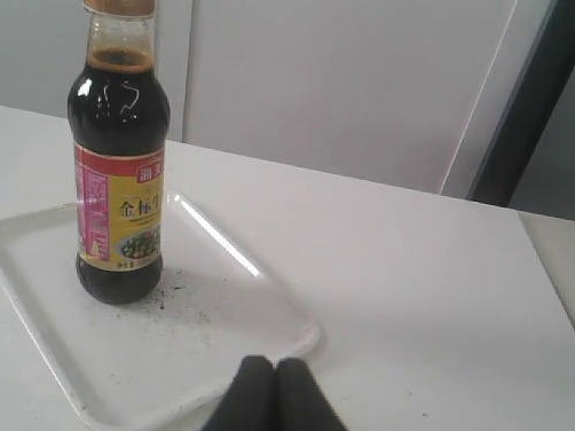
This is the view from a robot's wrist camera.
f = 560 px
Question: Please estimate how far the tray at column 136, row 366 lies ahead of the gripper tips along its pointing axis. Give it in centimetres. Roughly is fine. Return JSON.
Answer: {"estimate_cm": 25}

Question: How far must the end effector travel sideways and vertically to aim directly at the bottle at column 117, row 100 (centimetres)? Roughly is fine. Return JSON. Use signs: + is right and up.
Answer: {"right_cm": -9, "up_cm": 4}

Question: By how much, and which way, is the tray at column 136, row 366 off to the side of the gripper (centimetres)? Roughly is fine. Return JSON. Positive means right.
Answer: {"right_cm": -9}

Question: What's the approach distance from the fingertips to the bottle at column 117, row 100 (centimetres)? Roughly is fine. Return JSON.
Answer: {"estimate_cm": 26}

